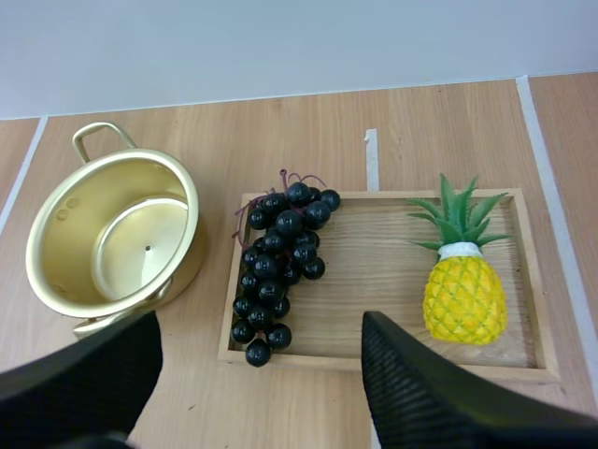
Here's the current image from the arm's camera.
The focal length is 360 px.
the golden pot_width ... 16.0 cm
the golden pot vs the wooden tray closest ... the wooden tray
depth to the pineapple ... 24.9 cm
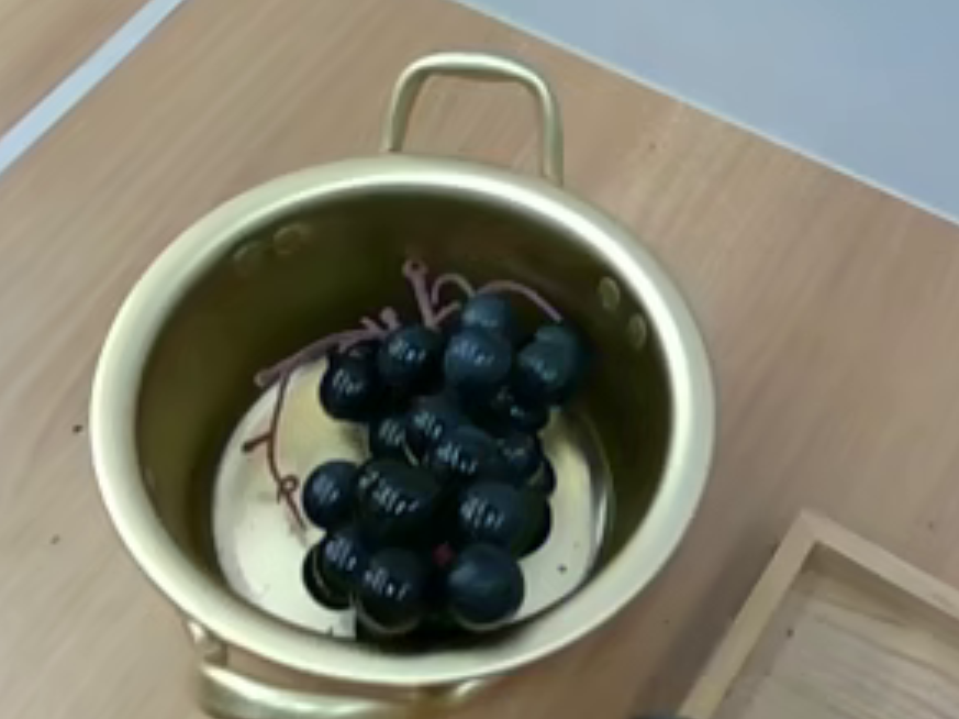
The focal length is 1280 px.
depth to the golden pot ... 39.0 cm
